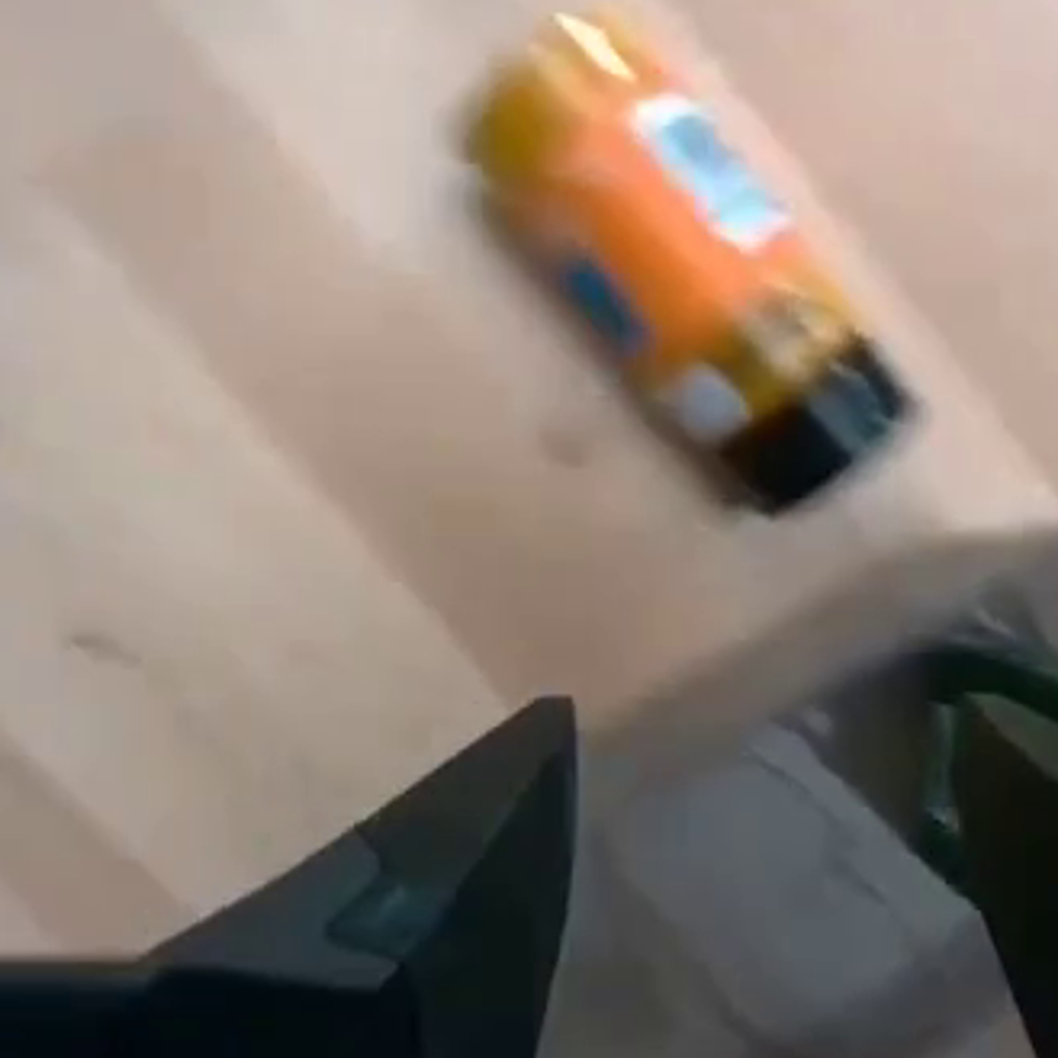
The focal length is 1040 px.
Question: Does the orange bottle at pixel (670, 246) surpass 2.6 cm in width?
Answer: Yes.

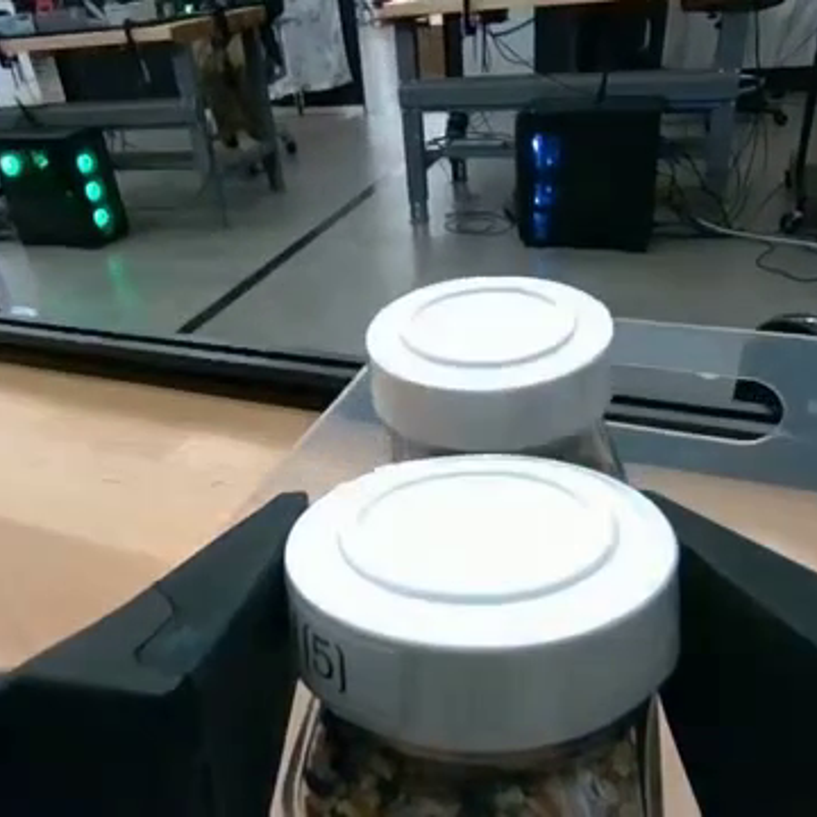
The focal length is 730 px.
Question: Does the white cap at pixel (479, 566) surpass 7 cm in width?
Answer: No.

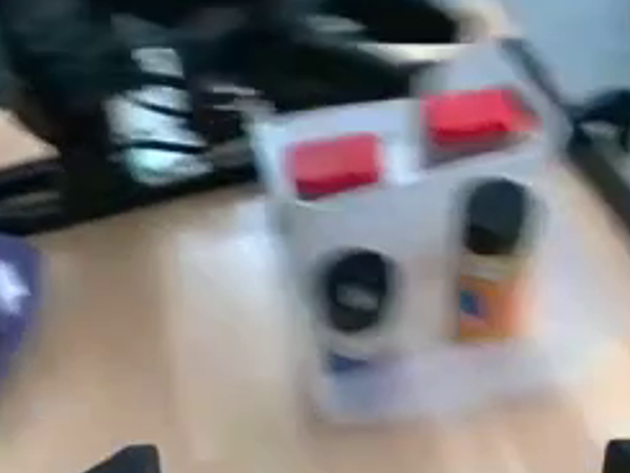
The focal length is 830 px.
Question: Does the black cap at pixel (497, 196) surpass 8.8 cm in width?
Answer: No.

